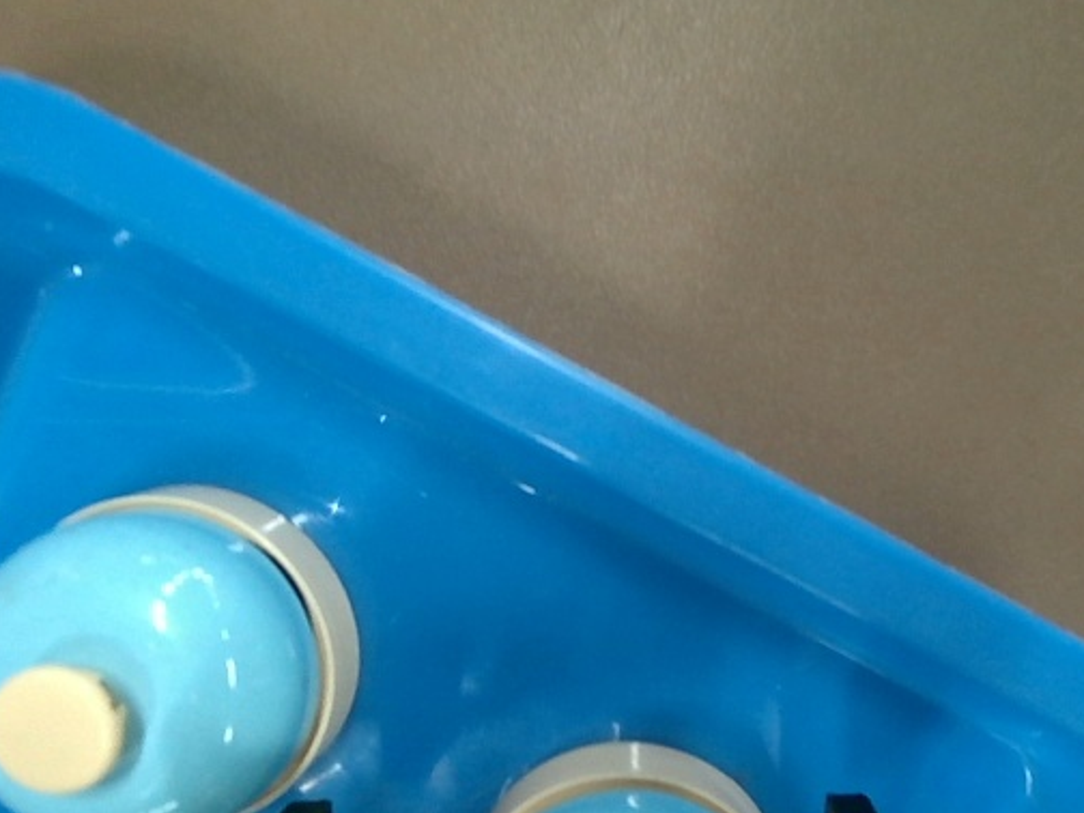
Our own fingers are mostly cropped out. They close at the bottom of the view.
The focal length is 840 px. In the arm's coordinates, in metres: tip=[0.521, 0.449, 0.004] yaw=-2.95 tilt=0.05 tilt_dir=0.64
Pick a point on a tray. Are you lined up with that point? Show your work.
Tray: at (571, 571)
Going straight down, the gripper lands at: (580, 811)
Error right in the picture ≈ -0.001 m
Error up in the picture ≈ 0.047 m
Picture right, in the arm's axes = (cos(yaw), sin(yaw)) = (cos(-2.95), sin(-2.95)) = (-0.982, -0.190)
Picture up, in the arm's axes = (-sin(yaw), cos(yaw)) = (0.190, -0.982)
Move = error right * picture right + error up * picture up = -0.001 * (-0.982, -0.190) + 0.047 * (0.190, -0.982) = (0.010, -0.046) m
Target = tip + move = (0.521, 0.449) + (0.010, -0.046) = (0.531, 0.403) m
Length of the move = sqrt(0.010^2 + (-0.046)^2) = 0.047 m
Lined up (within 0.02 m)? 0.047 >= 0.02, so no
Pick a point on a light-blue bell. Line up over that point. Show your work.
Light-blue bell: at (153, 661)
Going straight down, the gripper lands at: (580, 811)
Error right in the picture ≈ -0.062 m
Error up in the picture ≈ 0.041 m
Picture right, in the arm's axes = (cos(yaw), sin(yaw)) = (cos(-2.95), sin(-2.95)) = (-0.982, -0.190)
Picture up, in the arm's axes = (-sin(yaw), cos(yaw)) = (0.190, -0.982)
Move = error right * picture right + error up * picture up = -0.062 * (-0.982, -0.190) + 0.041 * (0.190, -0.982) = (0.069, -0.028) m
Target = tip + move = (0.521, 0.449) + (0.069, -0.028) = (0.590, 0.421) m
Length of the move = sqrt(0.069^2 + (-0.028)^2) = 0.074 m
Lined up before moving (within 0.02 m)? 0.074 >= 0.02, so no
